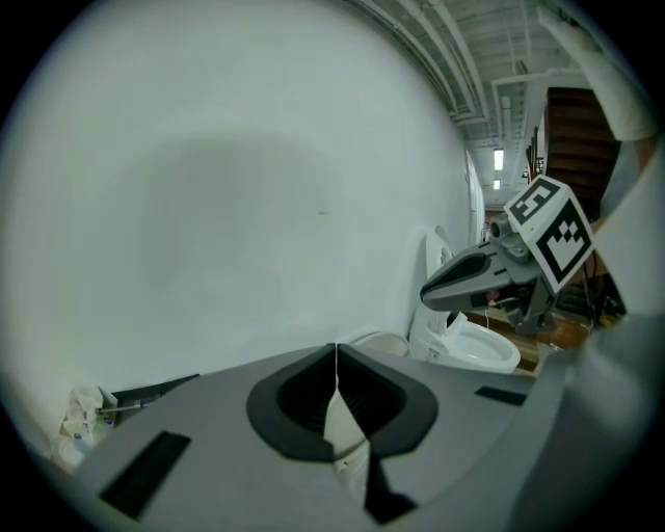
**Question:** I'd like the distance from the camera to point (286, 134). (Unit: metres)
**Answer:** 0.328

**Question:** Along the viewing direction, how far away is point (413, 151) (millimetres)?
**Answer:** 698

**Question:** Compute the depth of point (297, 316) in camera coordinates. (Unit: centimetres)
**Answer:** 42.8

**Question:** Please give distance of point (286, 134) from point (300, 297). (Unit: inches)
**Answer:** 17.5

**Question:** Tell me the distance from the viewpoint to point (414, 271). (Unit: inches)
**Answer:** 32.7

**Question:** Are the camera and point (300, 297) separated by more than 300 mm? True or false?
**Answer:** True

